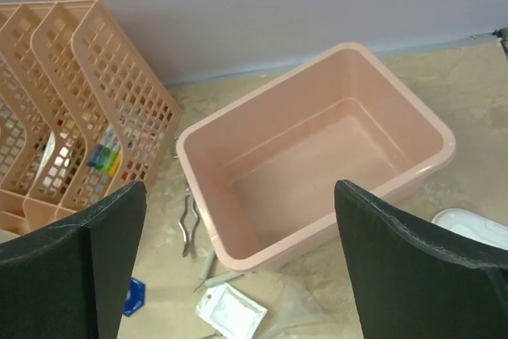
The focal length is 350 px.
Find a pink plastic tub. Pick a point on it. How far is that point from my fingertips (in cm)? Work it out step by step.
Where the fingertips would meet: pixel (239, 186), depth ≈ 15.0 cm
Pink plastic tub: pixel (333, 125), depth ≈ 58.7 cm
Ahead = object depth - fingertip depth = 58.7 - 15.0 = 43.7 cm
Right of the fingertips ≈ 15.2 cm
Down from the fingertips ≈ -5.8 cm
Straight-line distance = √(ahead² + right² + down²) = √(43.7² + 15.2² + (-5.8)²) = 46.6 cm
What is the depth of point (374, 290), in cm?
10.6
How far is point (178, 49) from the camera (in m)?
0.675
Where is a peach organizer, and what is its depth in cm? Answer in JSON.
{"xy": [49, 64], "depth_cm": 51.2}
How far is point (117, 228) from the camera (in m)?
0.115
